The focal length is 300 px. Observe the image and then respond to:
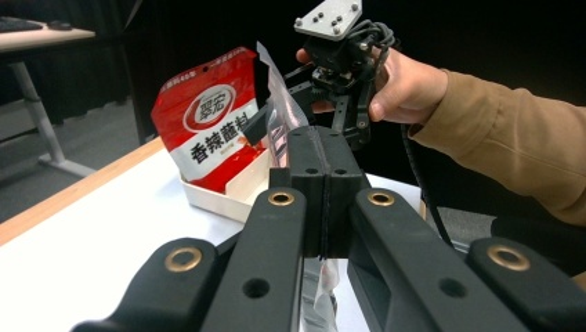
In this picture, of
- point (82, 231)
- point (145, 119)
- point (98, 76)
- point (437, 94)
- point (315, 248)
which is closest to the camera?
point (315, 248)

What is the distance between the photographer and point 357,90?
27.7cm

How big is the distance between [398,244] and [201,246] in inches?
1.61

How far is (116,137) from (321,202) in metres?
2.325

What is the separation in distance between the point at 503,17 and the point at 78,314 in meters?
1.035

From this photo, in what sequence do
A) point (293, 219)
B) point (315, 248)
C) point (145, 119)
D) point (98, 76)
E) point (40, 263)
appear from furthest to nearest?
point (98, 76), point (145, 119), point (40, 263), point (315, 248), point (293, 219)

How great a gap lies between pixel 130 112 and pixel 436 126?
2611 mm

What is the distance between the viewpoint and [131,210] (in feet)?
1.506

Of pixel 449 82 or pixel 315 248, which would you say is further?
pixel 449 82

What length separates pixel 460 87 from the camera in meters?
0.302

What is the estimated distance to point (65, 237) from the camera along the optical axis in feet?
1.331

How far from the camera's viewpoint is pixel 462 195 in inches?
46.91

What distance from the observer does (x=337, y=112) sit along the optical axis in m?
0.270

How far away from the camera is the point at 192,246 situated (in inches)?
2.45

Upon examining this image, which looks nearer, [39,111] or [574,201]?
[574,201]

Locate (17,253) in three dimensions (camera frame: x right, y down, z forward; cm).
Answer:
(-35.1, 11.1, 37.9)

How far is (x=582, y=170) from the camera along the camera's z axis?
29.6 cm

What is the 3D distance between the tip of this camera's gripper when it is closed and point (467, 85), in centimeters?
27.2

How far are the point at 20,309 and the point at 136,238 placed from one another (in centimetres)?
13.0

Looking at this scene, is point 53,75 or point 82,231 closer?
point 82,231

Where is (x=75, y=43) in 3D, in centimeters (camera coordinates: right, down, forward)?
(-83.9, -47.3, 114.6)

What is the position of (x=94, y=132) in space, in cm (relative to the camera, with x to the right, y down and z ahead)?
(-139.8, -24.1, 210.0)

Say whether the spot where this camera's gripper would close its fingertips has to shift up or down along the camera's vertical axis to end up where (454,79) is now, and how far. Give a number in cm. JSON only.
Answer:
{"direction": "up", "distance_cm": 8.4}

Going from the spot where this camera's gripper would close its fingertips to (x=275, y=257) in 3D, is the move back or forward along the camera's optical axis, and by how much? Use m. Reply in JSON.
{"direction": "back", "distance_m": 0.049}

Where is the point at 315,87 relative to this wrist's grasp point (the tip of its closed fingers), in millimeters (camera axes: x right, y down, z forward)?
(18, -74, 193)

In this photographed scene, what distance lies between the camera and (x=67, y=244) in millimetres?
397

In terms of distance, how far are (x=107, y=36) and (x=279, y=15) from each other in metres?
0.780
